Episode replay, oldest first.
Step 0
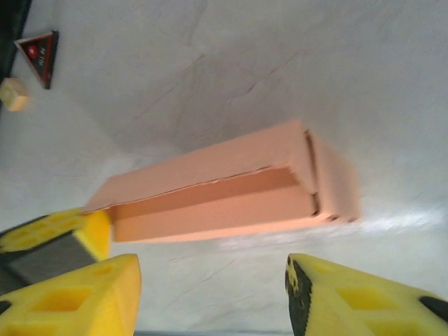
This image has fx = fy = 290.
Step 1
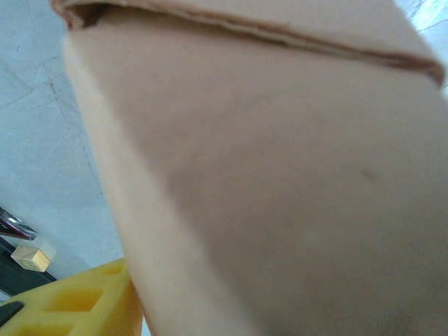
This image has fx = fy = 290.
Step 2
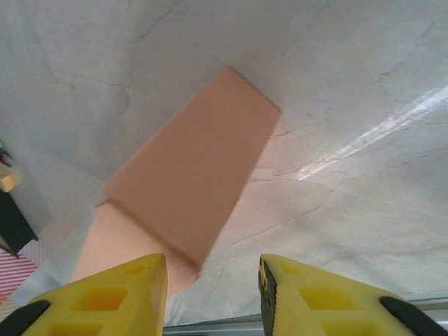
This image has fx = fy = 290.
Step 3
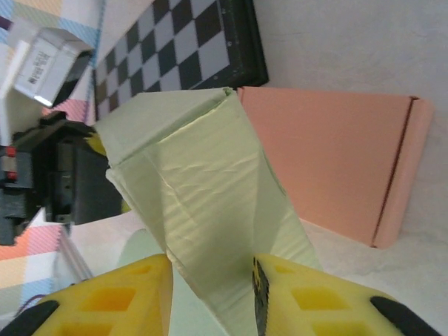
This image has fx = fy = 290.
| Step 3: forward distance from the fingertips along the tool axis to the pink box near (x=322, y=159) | 131 millimeters. |
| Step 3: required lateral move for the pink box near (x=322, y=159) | Right. |
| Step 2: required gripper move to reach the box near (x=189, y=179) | 8 millimeters to the left, 17 millimeters up, 28 millimeters forward. |
